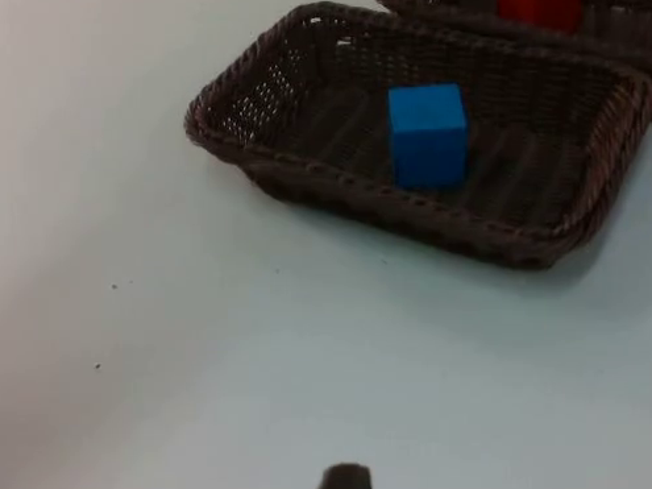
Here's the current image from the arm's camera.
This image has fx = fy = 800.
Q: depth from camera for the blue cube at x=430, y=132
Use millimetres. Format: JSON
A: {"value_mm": 529}
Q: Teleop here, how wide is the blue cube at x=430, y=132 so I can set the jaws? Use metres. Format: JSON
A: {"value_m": 0.051}
